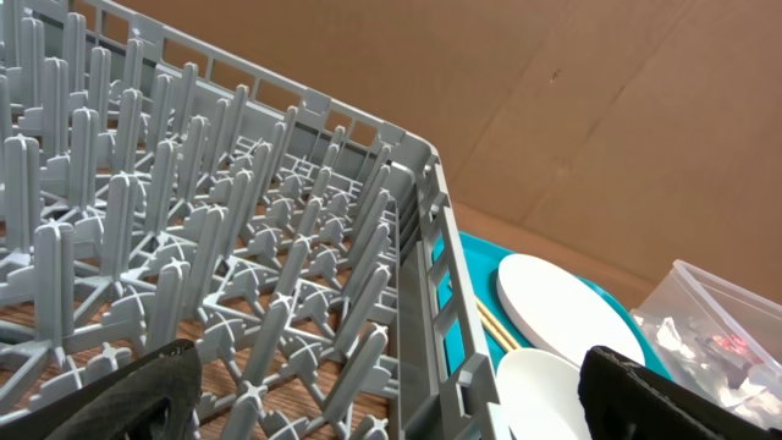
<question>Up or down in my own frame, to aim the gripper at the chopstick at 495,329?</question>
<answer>down</answer>
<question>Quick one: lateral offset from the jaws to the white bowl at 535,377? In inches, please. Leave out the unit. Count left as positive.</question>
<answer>-4.7</answer>
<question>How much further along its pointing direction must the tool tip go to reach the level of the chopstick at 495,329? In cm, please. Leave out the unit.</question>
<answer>23.4</answer>
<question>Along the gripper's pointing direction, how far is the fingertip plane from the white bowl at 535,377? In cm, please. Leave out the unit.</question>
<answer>16.6</answer>
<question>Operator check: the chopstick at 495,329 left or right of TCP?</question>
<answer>right</answer>
